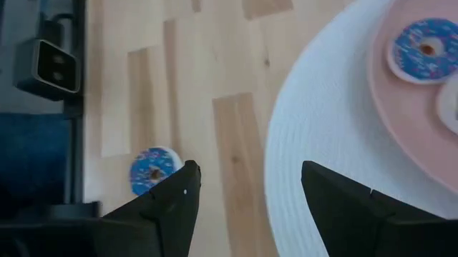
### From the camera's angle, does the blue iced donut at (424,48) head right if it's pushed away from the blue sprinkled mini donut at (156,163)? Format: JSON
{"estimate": "yes"}

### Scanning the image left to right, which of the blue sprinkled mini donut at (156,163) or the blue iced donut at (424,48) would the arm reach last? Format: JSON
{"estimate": "the blue iced donut"}

